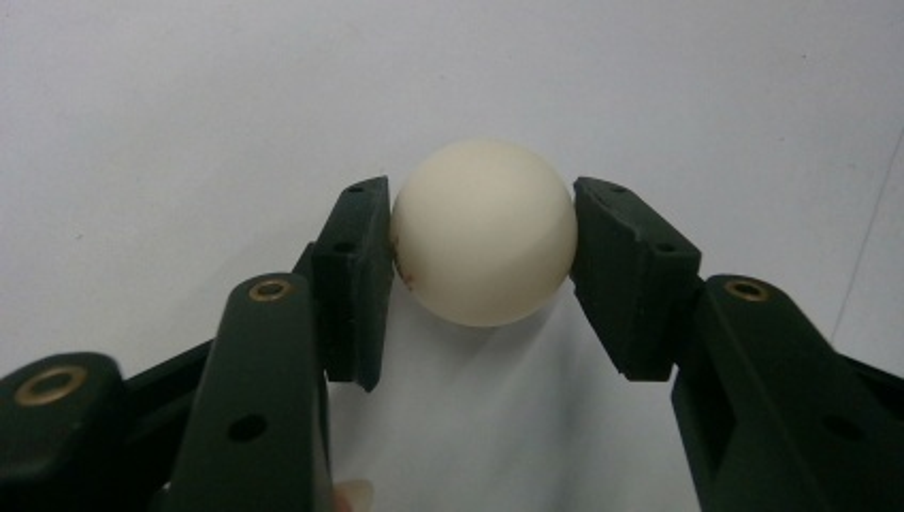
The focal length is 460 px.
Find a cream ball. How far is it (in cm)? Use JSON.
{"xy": [482, 231], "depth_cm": 7.7}
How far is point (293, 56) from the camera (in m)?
0.137
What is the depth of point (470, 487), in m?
0.099
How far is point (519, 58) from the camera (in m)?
0.152
